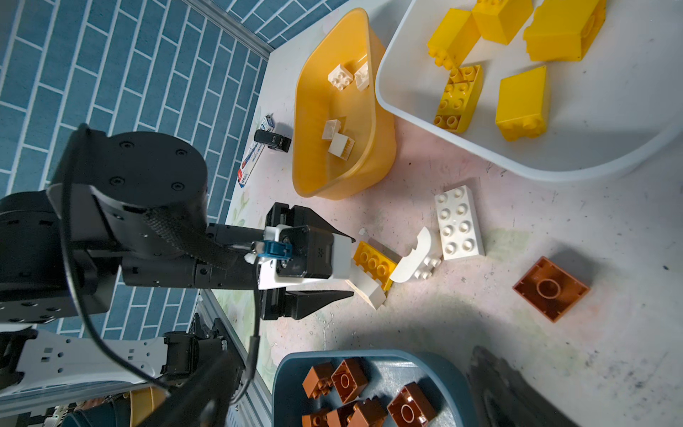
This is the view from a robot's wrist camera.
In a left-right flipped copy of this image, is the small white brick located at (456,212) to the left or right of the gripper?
left

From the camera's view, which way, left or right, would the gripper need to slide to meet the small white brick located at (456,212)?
right

